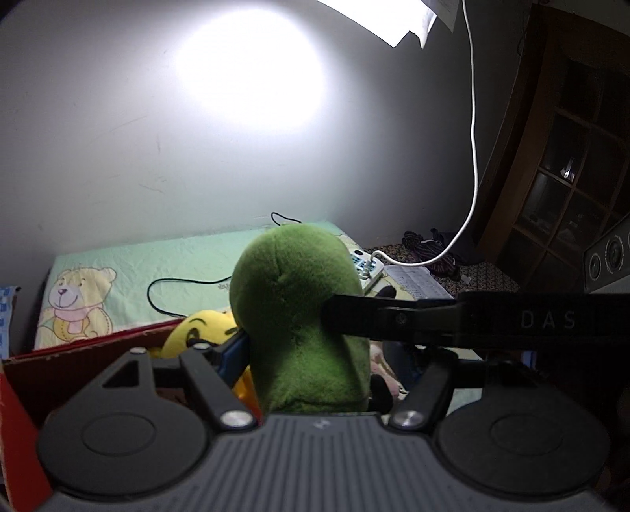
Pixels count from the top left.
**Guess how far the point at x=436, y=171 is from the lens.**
Approximately 42.5 inches.

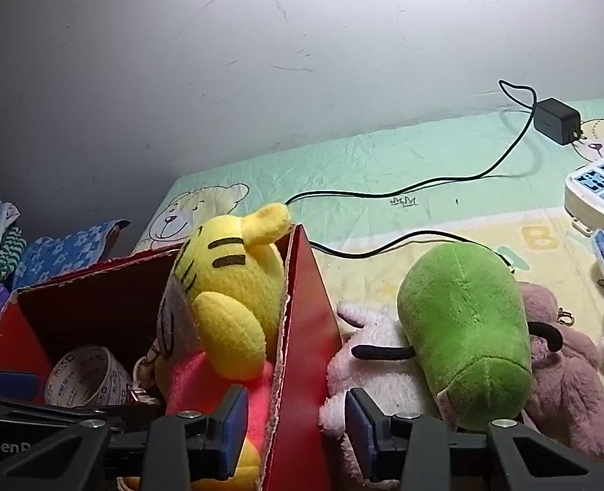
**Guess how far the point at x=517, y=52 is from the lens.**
Approximately 21.9 inches.

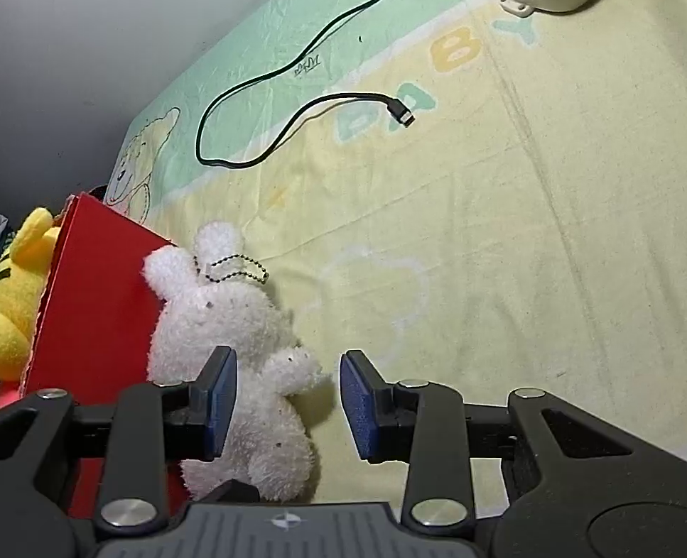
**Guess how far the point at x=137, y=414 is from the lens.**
Approximately 3.2 inches.

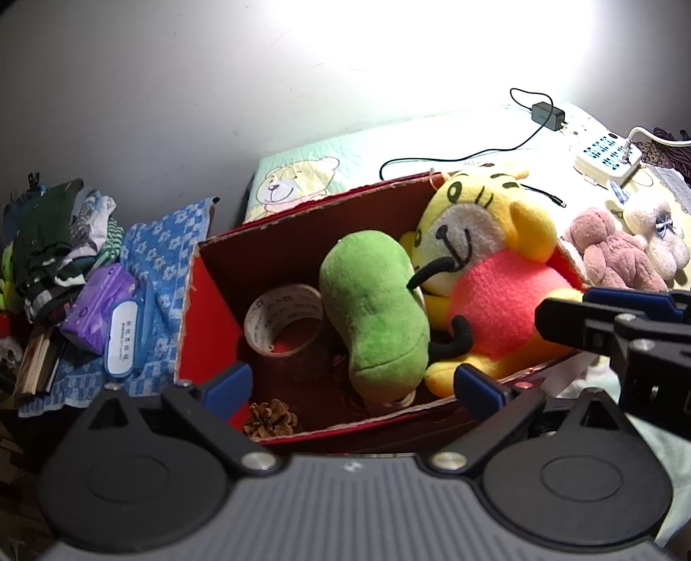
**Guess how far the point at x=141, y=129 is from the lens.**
Approximately 21.3 inches.

